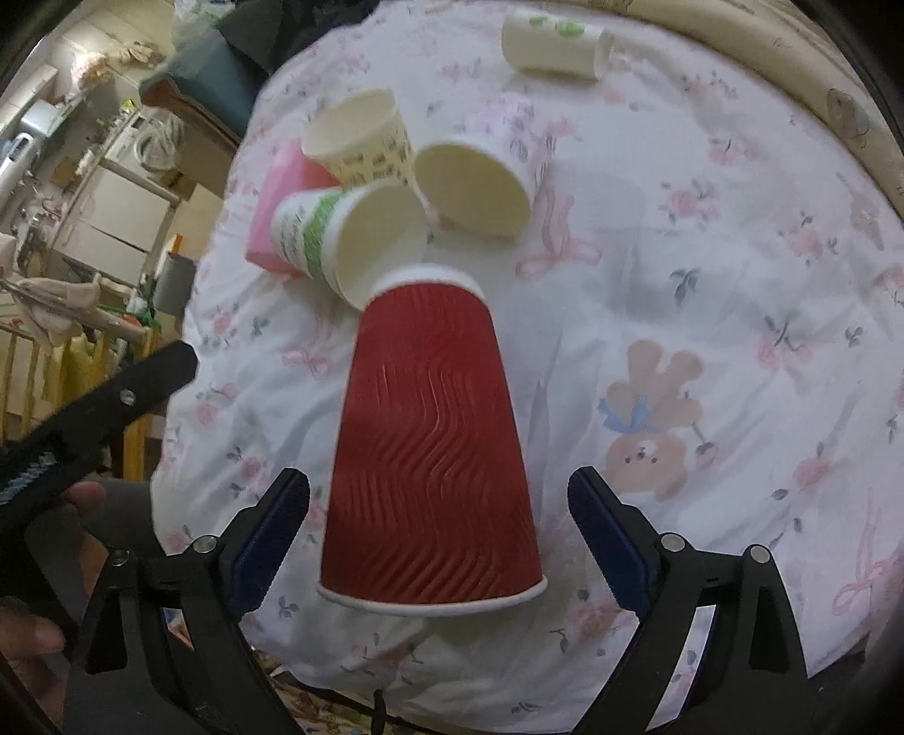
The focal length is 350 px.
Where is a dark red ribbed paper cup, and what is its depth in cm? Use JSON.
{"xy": [428, 519], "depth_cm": 9.3}
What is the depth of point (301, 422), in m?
0.20
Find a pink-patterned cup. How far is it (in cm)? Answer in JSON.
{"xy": [481, 174], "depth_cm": 14.7}
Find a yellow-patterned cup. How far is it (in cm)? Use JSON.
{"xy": [359, 139], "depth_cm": 16.5}
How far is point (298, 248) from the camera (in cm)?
17.4
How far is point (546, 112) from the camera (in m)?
0.20
